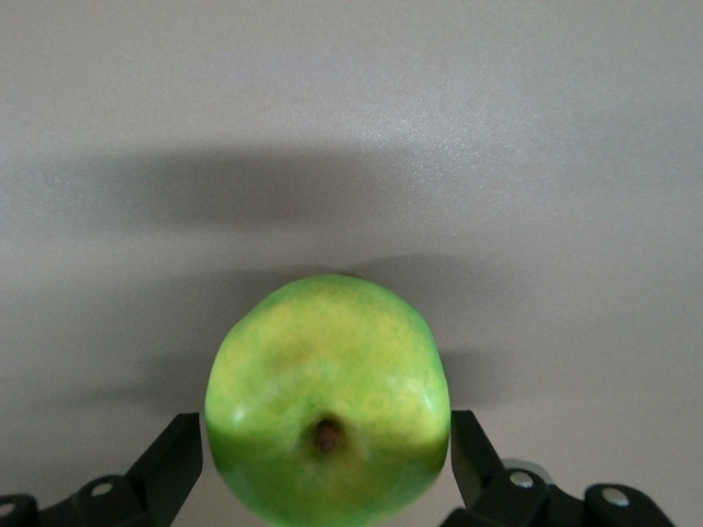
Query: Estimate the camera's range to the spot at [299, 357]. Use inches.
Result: 4.7
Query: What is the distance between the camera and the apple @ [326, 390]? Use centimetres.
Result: 11.9
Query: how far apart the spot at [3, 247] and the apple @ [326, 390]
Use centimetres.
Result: 14.9
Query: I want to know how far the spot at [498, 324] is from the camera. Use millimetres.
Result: 183
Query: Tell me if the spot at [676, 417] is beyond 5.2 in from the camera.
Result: yes
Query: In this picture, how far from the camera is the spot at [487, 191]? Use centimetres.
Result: 17.1
